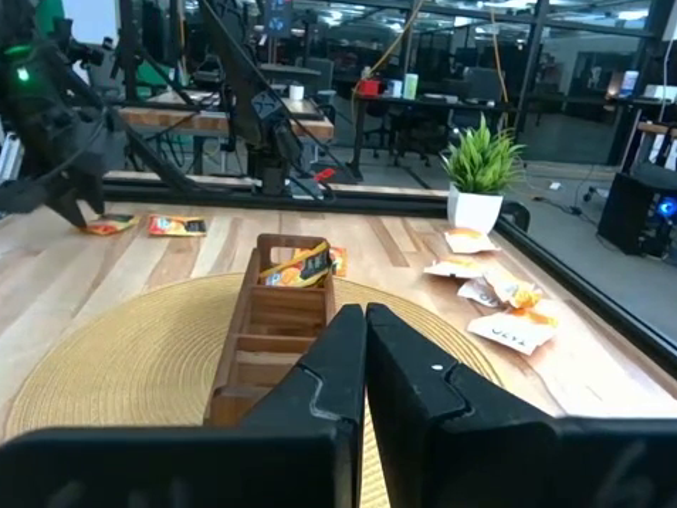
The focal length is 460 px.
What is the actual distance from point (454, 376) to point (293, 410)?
2.6 centimetres

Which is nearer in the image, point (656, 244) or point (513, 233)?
point (513, 233)

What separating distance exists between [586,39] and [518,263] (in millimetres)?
4196

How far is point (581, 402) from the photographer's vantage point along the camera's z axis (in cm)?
35.3

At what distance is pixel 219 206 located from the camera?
725mm

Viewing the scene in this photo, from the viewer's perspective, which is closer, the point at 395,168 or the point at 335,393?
the point at 335,393

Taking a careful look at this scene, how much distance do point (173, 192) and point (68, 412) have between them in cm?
47.8

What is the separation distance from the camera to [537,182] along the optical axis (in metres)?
4.30

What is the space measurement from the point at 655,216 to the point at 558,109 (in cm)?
155.3

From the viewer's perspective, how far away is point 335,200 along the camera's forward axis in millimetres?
748

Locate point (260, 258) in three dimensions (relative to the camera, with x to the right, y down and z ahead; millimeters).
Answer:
(-72, 5, 423)

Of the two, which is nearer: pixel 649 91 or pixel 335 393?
pixel 335 393

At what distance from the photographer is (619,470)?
0.115 feet

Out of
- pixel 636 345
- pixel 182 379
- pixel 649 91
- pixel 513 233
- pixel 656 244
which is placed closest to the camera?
pixel 182 379

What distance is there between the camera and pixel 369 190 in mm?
792

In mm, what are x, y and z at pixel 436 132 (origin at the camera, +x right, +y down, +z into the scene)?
(825, -1024, 3908)

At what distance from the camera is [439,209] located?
763mm

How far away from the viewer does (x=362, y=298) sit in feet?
1.56

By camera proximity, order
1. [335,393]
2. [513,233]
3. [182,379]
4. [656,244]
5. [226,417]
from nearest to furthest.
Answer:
[335,393], [226,417], [182,379], [513,233], [656,244]

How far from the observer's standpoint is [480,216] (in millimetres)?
680

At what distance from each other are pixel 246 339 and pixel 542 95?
446.2 cm

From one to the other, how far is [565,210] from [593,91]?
1.09 meters

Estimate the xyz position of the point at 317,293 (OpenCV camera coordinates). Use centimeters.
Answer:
(-1.7, 3.1, 37.3)
